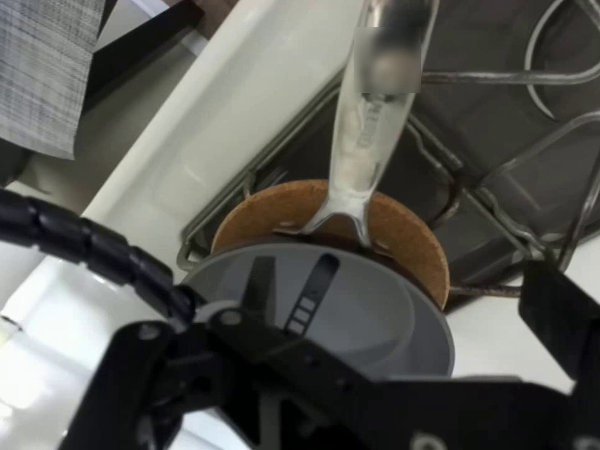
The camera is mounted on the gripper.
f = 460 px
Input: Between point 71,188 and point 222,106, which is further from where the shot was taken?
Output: point 71,188
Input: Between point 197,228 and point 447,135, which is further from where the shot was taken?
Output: point 197,228
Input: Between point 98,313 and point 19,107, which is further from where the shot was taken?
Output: point 19,107
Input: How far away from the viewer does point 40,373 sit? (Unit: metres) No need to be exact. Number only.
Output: 0.35
